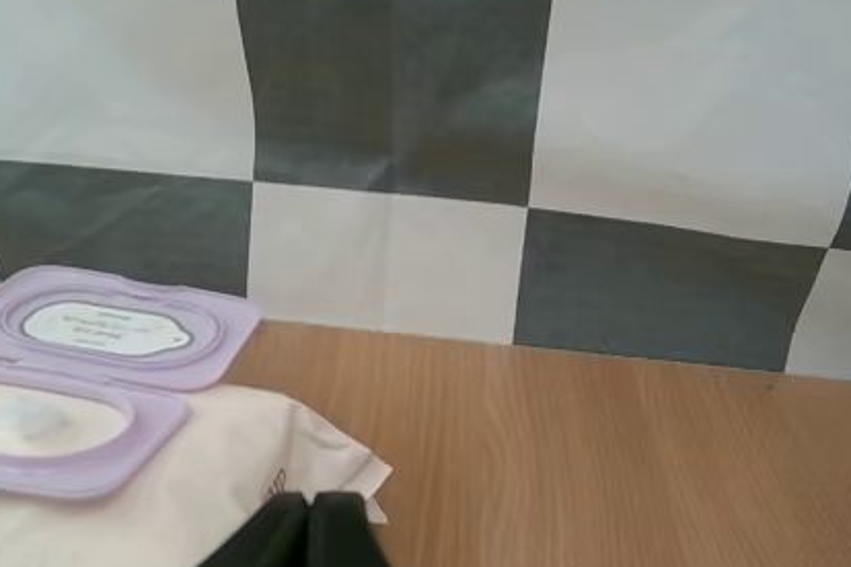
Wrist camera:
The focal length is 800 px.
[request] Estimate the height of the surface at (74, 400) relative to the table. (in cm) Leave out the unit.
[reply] 7.2
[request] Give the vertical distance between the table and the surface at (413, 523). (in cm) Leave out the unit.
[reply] 0.0
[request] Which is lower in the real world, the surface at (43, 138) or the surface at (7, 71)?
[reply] surface at (43, 138)
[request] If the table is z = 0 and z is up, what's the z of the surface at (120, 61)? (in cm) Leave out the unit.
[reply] 13.9
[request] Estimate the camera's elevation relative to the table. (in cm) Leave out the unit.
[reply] 22.9
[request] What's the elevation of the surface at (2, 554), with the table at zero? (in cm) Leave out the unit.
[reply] 6.9
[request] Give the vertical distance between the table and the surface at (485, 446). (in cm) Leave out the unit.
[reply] 0.0
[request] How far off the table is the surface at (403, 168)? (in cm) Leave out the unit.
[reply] 9.5
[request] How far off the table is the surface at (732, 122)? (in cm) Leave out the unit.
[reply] 14.1
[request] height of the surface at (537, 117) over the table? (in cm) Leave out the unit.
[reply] 13.2
